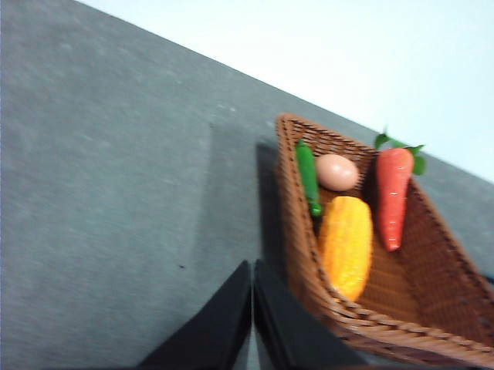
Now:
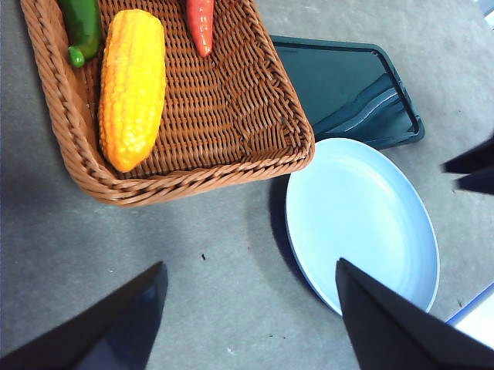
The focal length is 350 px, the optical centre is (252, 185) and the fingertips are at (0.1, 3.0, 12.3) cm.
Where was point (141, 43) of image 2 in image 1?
[359, 216]
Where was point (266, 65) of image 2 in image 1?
[458, 265]
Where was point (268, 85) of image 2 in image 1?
[461, 283]
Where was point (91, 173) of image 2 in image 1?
[323, 284]
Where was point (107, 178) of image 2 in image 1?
[336, 292]
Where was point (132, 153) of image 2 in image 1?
[347, 289]
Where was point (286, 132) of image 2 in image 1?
[488, 330]
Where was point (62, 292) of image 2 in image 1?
out of view
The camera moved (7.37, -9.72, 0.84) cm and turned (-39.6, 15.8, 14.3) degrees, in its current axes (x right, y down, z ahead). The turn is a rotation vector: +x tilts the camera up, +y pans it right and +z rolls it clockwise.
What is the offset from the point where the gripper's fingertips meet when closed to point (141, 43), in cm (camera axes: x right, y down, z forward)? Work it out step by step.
Match in image 1: (359, 216)
Lens distortion: small
Corrected for the turn = (359, 216) rotated by (39.6, -15.8, -14.3) degrees = (238, -72)
Disparity in y = -72 - 43 = -115 px
Pixels from centre = -72 - 185 = -257 px
Depth = (focal length × move down - pixels from centre × move ahead) / disparity = (350 × (-9.72) - (-257) × 0.84) / (-115) = (-3402 - (-215.88)) / (-115) = -3186.12 / (-115) = 27.7 cm
Right of the camera = (x - centre x) × depth / focal length = (141 - 252) × 27.7 / 350 = -8.8 cm
Down from the camera = (y - centre y) × depth / focal length = (43 - 185) × 27.7 / 350 = -11.2 cm
Offset = (right, down, depth) - fingertips = (-8.8, -11.2, 27.7) - (0.1, 3.0, 12.3) = (-8.9, -14.2, 15.4) cm
If I closed now, would that point be between the fingertips? no
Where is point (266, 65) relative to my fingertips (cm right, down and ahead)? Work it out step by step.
Match in image 1: (458, 265)
Lens distortion: small
Corrected for the turn = (458, 265) rotated by (39.6, -15.8, -14.3) degrees = (341, -30)
Disparity in y = -30 - 65 = -95 px
Pixels from centre = -30 - 185 = -215 px
Depth = (focal length × move down - pixels from centre × move ahead) / disparity = (350 × (-9.72) - (-215) × 0.84) / (-95) = (-3402 - (-180.6)) / (-95) = -3221.4 / (-95) = 33.9 cm
Right of the camera = (x - centre x) × depth / focal length = (266 - 252) × 33.9 / 350 = 1.4 cm
Down from the camera = (y - centre y) × depth / focal length = (65 - 185) × 33.9 / 350 = -11.6 cm
Offset = (right, down, depth) - fingertips = (1.4, -11.6, 33.9) - (0.1, 3.0, 12.3) = (1.3, -14.6, 21.6) cm
If I closed now, would that point be between the fingertips? no
